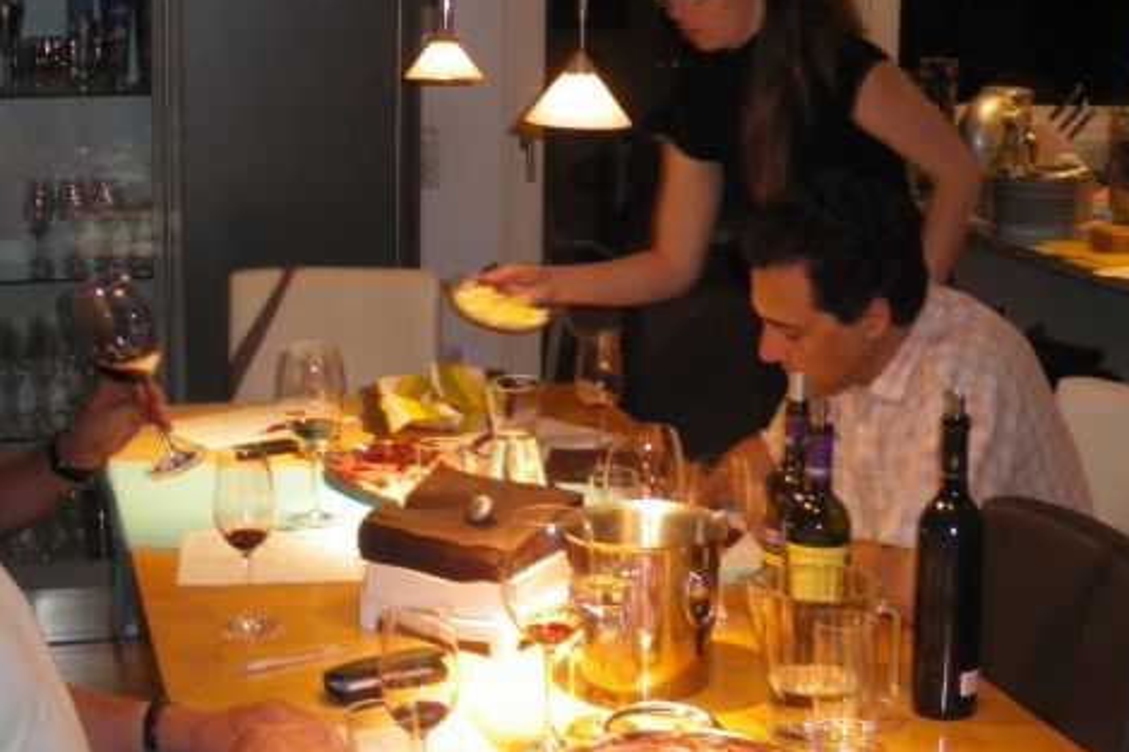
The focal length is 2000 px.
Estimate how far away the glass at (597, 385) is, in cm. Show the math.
Edges: (601, 325), (609, 446)
True size: about 20.2 cm
Size in the image = sqrt((609 - 601)^2 + (446 - 325)^2) = 121 px
Distance = focal length * true size / size in the image = 2000 * 20.2 / 121 = 333.9 cm
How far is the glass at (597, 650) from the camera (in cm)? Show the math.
Edges: (601, 566), (601, 733)
True size: about 17.8 cm
Size in the image = 733 - 566 = 167 px
Distance = focal length * true size / size in the image = 2000 * 17.8 / 167 = 213.2 cm
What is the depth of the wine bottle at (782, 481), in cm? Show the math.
Edges: (805, 377), (766, 565)
True size: about 24.0 cm
Size in the image = sqrt((805 - 766)^2 + (565 - 377)^2) = 192 px
Distance = focal length * true size / size in the image = 2000 * 24.0 / 192 = 250.0 cm
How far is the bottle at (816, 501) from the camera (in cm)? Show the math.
Edges: (817, 421), (817, 603)
True size: about 20.8 cm
Size in the image = 603 - 421 = 182 px
Distance = focal length * true size / size in the image = 2000 * 20.8 / 182 = 228.6 cm
